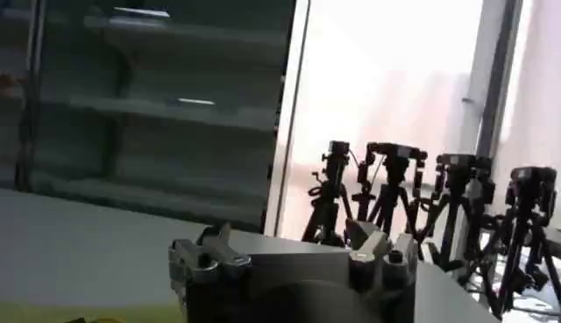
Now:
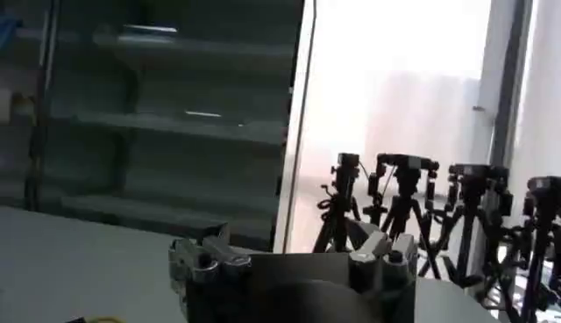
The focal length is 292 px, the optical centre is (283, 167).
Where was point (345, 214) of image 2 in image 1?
[335, 201]
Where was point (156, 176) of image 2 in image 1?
[148, 162]
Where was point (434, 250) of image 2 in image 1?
[419, 236]
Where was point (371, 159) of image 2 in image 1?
[362, 147]
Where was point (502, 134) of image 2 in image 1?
[489, 126]
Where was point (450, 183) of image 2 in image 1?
[438, 173]
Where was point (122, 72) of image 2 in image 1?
[113, 56]
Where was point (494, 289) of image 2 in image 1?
[475, 273]
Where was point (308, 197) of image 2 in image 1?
[299, 183]
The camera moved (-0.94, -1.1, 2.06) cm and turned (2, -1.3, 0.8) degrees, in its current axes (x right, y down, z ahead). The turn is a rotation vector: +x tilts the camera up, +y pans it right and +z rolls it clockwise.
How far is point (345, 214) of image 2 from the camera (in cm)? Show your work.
Match in image 1: (335, 201)
Lens distortion: small
Corrected for the turn = (335, 201) rotated by (-2, 1.3, -0.8) degrees = (343, 211)
Shift in y = 211 − 214 = -3 px, too small to triangulate
Depth ≈ 110.1 cm
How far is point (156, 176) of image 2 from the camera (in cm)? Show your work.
Match in image 1: (148, 162)
Lens distortion: small
Corrected for the turn = (148, 162) rotated by (-2, 1.3, -0.8) degrees = (156, 174)
Shift in y = 174 − 176 = -2 px, too small to triangulate
Depth ≈ 153.9 cm
